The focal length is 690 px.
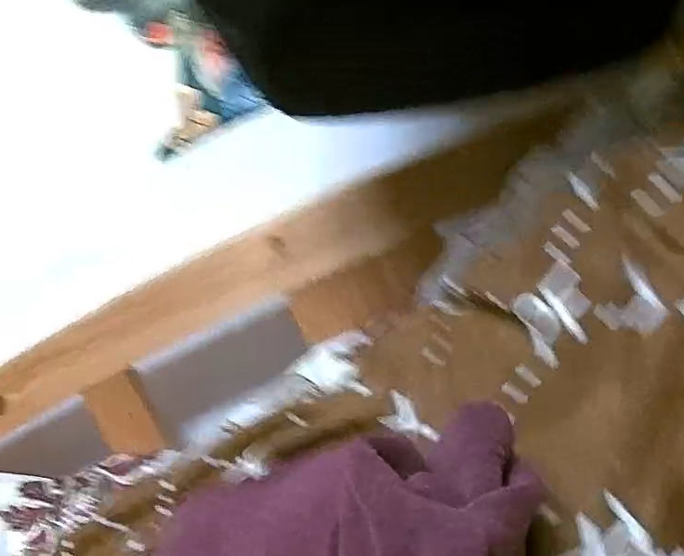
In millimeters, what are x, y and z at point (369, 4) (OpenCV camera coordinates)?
(7, -106, 254)

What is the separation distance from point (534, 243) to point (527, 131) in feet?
0.71

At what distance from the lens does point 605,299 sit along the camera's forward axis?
0.25 meters

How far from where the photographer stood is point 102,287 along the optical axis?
23.77 inches

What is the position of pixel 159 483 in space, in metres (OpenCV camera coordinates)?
(-0.115, 0.122, 0.407)

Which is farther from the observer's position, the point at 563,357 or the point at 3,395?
the point at 3,395

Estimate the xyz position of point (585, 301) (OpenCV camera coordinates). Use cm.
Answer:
(9.3, 0.7, 25.6)

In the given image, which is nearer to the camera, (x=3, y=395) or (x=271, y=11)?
(x=271, y=11)

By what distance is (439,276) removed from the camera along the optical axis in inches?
17.51

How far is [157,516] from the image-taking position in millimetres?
397

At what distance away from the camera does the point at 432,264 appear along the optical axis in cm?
50.4

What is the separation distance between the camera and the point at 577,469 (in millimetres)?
212

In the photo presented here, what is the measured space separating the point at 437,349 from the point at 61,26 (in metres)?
0.48

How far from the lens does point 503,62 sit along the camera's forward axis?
0.27 metres

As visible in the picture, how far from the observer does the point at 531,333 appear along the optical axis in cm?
28.0

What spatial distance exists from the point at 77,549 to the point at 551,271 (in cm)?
35.7

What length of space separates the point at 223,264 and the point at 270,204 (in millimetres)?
82

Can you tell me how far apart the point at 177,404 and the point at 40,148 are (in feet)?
0.89

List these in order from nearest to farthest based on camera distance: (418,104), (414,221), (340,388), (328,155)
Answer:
(418,104), (340,388), (414,221), (328,155)

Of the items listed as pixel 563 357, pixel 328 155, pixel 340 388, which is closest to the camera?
pixel 563 357

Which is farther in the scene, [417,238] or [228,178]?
[228,178]

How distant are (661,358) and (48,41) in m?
0.59

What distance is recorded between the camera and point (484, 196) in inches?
19.51
